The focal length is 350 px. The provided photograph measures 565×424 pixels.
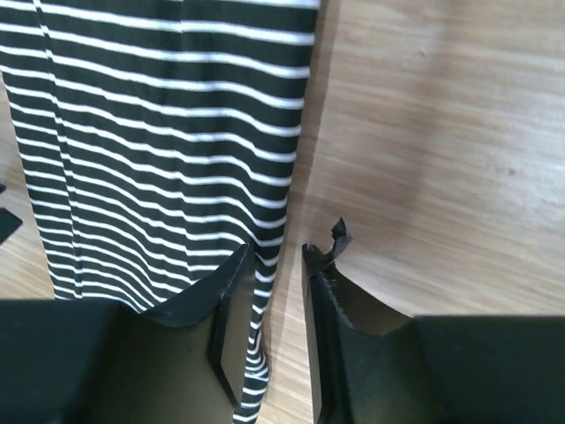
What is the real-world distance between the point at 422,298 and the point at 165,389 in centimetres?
11.5

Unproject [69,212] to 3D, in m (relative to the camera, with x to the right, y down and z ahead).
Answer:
(-0.129, 0.001, 0.206)

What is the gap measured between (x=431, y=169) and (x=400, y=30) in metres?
0.044

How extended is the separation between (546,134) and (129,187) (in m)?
0.171

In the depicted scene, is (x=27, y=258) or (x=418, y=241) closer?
(x=418, y=241)

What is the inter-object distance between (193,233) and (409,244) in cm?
9.5

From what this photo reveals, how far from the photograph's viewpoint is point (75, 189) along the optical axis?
193 millimetres

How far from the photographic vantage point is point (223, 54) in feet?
0.394

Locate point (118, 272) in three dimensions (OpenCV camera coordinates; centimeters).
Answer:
(-10.3, 3.8, 21.5)

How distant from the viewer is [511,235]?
0.371ft

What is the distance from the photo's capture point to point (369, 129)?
0.117 meters

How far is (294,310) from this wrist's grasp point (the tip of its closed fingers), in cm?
4.0

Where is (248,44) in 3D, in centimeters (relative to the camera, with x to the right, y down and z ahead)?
(-1.2, -5.5, 11.3)

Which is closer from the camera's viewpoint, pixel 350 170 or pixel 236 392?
pixel 236 392

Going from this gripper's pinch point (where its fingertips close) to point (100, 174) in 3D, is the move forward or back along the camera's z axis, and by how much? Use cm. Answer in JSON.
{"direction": "forward", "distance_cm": 3.0}

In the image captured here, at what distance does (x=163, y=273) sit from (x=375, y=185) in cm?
12.6

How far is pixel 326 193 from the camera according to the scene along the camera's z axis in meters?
0.135

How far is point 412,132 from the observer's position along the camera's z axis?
0.112 metres

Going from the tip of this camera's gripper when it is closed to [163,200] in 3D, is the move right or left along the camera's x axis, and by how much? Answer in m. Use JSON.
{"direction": "left", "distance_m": 0.055}

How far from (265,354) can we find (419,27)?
17.4 centimetres

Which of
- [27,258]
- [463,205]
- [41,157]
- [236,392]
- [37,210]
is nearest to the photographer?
[236,392]

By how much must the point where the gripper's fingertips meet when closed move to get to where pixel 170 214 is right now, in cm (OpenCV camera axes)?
(-5.2, -1.7, 1.7)

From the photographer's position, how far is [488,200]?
11.1 centimetres

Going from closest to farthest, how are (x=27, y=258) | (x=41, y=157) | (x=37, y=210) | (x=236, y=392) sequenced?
(x=236, y=392) < (x=41, y=157) < (x=37, y=210) < (x=27, y=258)

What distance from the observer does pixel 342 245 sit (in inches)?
5.43

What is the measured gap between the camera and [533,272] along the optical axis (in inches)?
4.54
